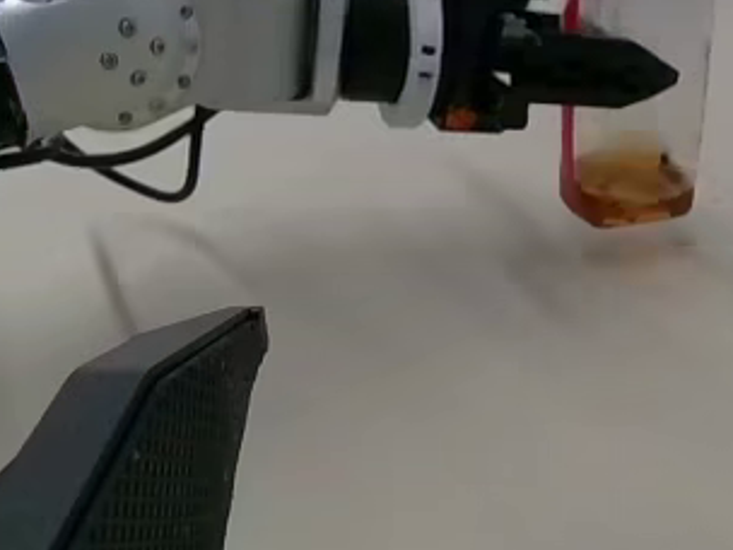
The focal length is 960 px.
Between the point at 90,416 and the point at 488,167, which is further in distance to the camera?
the point at 488,167

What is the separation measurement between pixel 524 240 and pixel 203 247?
15.0 centimetres

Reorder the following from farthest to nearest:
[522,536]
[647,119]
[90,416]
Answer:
1. [647,119]
2. [522,536]
3. [90,416]

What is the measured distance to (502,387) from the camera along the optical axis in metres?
0.366

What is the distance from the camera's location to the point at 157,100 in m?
0.342

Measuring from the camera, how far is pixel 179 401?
81 millimetres

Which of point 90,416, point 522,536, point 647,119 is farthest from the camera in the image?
point 647,119

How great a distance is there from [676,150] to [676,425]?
0.438 feet

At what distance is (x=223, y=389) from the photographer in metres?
0.092

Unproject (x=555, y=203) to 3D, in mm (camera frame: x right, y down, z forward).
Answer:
(97, -36, 484)

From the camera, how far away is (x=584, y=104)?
15.22 inches

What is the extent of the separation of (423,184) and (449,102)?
12.9 cm

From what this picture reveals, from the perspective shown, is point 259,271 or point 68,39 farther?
point 259,271

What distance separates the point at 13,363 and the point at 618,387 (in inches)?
9.21

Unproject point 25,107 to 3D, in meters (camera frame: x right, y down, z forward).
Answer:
(-0.108, -0.054, 0.320)

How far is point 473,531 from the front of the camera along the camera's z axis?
30.7 centimetres

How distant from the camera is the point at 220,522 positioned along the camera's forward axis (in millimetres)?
91

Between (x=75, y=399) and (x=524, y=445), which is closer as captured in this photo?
(x=75, y=399)

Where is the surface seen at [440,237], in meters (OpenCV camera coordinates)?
(0.036, -0.018, 0.459)

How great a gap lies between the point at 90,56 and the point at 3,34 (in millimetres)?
26

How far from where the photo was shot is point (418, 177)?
513 millimetres

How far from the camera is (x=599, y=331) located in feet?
1.292

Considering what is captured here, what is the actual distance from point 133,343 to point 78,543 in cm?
2.9
